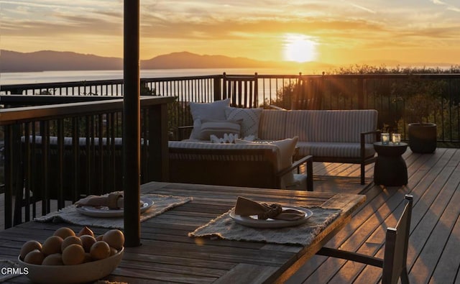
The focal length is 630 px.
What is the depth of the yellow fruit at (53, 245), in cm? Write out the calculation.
Edges: (42, 245), (61, 245)
True size ~ 4.1 cm
Size in pixels = 61 - 42 = 19 px
Depth = focal length * true size / size in pixels = 630 * 4.1 / 19 = 135.9 cm
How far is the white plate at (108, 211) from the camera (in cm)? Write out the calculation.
Edges: (79, 213), (153, 203)
True size ~ 22.8 cm
Size in pixels = sqrt((153 - 79)**2 + (213 - 203)**2) = 75 px
Depth = focal length * true size / size in pixels = 630 * 22.8 / 75 = 191.5 cm
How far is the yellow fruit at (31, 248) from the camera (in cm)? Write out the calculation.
Edges: (19, 256), (41, 244)
True size ~ 5.4 cm
Size in pixels = sqrt((41 - 19)**2 + (256 - 244)**2) = 25 px
Depth = focal length * true size / size in pixels = 630 * 5.4 / 25 = 136.1 cm
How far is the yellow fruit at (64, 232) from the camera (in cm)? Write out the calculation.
Edges: (53, 235), (72, 229)
True size ~ 4.3 cm
Size in pixels = sqrt((72 - 53)**2 + (235 - 229)**2) = 20 px
Depth = focal length * true size / size in pixels = 630 * 4.3 / 20 = 135.4 cm
